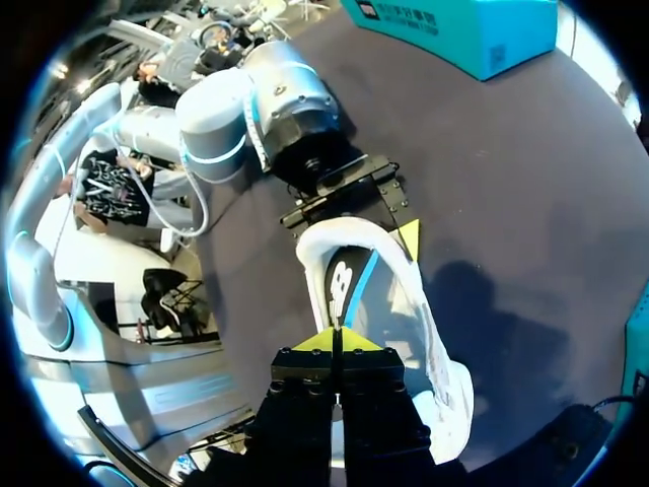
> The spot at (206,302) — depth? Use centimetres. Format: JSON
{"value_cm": 173.9}
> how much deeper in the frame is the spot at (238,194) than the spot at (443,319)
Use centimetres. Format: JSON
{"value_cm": 18.1}
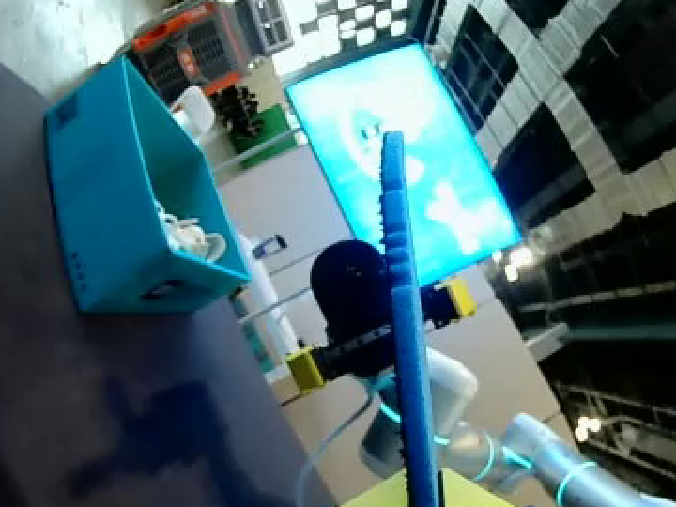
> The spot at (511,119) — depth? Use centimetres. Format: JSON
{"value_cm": 615.6}
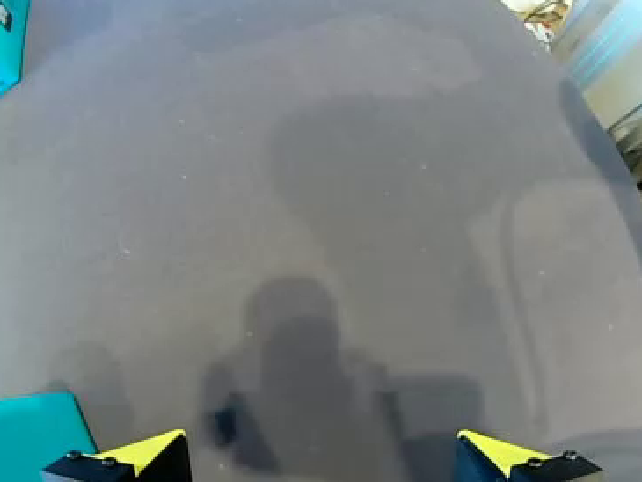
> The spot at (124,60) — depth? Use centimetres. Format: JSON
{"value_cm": 34.5}
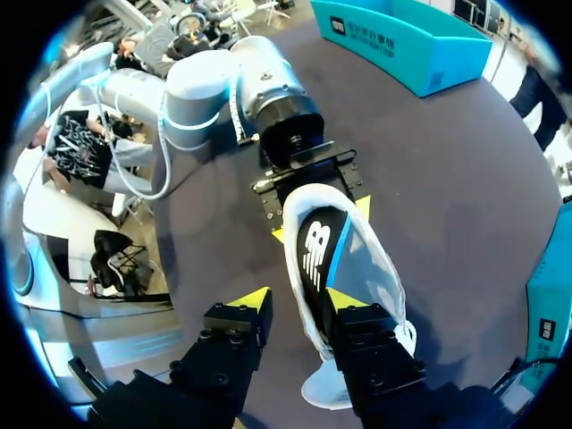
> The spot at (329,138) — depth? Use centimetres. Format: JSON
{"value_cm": 27.6}
